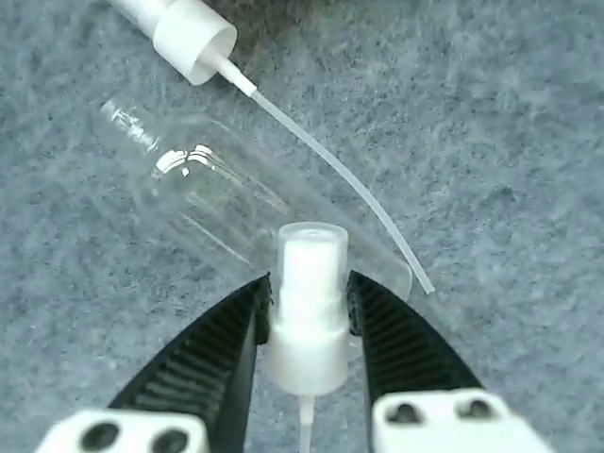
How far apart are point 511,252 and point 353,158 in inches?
2.72

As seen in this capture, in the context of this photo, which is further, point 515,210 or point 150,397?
point 515,210

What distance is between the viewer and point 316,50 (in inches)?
5.93

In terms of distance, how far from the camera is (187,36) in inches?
5.21

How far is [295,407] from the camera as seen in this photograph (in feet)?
0.603

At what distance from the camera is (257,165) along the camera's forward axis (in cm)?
16.1

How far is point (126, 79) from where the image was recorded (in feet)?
0.518

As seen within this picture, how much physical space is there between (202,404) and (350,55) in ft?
0.399

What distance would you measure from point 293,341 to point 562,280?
10.8 centimetres

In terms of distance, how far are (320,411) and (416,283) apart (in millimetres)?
70

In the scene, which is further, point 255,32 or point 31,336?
point 31,336

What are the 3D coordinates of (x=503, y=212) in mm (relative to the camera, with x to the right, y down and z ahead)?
(74, -5, 158)

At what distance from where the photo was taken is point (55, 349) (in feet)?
0.613

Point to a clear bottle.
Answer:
(218, 202)

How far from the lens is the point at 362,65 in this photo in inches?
5.93

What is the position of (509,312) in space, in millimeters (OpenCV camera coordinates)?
(80, 34, 165)

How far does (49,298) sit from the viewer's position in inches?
7.14
